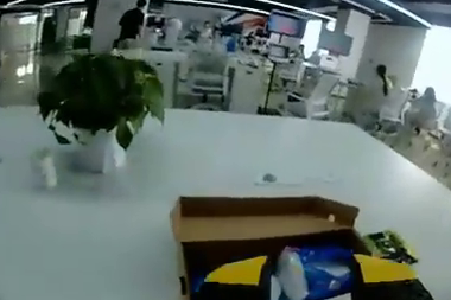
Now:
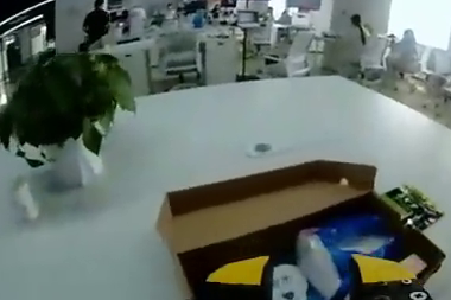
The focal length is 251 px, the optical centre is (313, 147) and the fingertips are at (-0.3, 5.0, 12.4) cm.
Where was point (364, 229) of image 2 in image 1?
[336, 257]
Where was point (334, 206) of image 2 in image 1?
[318, 233]
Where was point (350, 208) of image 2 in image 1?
[330, 238]
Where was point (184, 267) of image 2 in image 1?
[185, 254]
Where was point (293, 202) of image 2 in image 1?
[286, 225]
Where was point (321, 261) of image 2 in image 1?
[295, 274]
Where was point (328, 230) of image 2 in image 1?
[307, 251]
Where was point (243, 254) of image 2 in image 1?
[235, 256]
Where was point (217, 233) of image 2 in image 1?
[219, 234]
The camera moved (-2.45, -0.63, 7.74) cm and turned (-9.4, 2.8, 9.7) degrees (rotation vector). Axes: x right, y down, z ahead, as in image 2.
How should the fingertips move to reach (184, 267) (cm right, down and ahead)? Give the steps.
In image 1: (185, 254)
Lens distortion: too large to triangulate
Depth by eye ≈ 23.9 cm
Right of the camera ≈ -14.9 cm
Down from the camera ≈ 13.9 cm
From the fingertips = (right, down, depth) − fingertips = (-14.9, 13.9, 23.9) − (-0.3, 5.0, 12.4) = (-14.6, 8.9, 11.5) cm
Between the fingers? no
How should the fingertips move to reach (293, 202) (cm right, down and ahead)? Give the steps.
In image 1: (286, 225)
Lens distortion: too large to triangulate
Depth by eye ≈ 38.0 cm
Right of the camera = (x − centre x) × depth / focal length = (293 − 313) × 38.0 / 251 = -3.0 cm
Down from the camera = (y − centre y) × depth / focal length = (202 − 147) × 38.0 / 251 = 8.3 cm
From the fingertips = (right, down, depth) − fingertips = (-3.0, 8.3, 38.0) − (-0.3, 5.0, 12.4) = (-2.7, 3.3, 25.6) cm
Between the fingers? no
